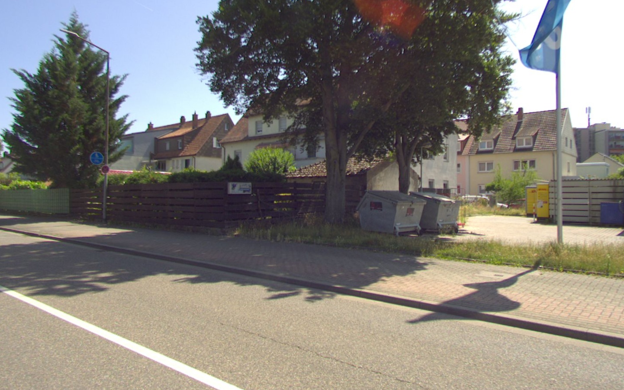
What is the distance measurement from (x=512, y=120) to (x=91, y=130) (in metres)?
21.5

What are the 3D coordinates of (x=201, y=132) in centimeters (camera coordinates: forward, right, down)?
(5567, -1432, -791)

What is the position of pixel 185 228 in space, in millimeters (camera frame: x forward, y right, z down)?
(16654, -4844, 1248)

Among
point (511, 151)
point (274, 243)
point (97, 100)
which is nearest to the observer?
point (274, 243)

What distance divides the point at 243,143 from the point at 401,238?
3208cm

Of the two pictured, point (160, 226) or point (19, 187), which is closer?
point (160, 226)

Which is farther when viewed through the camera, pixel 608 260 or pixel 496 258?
pixel 496 258

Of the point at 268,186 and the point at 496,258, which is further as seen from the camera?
the point at 268,186

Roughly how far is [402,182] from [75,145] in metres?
18.2

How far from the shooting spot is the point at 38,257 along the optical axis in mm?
10564

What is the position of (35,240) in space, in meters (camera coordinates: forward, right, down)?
(15.33, -9.72, 1.54)

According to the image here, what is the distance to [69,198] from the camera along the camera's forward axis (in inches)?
962

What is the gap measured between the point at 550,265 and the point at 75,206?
2326 centimetres

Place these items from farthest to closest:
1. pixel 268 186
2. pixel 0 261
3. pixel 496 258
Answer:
pixel 268 186 > pixel 0 261 > pixel 496 258

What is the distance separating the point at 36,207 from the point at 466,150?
46141 mm

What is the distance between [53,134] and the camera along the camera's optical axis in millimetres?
22222

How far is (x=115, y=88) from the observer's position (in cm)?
2490

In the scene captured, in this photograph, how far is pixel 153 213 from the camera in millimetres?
18389

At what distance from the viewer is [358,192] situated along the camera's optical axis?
22.1 metres

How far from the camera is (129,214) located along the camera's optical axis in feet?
64.5

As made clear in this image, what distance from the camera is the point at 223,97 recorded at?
16428 millimetres

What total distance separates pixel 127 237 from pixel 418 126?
43.7 ft

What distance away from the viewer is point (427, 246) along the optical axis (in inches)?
425
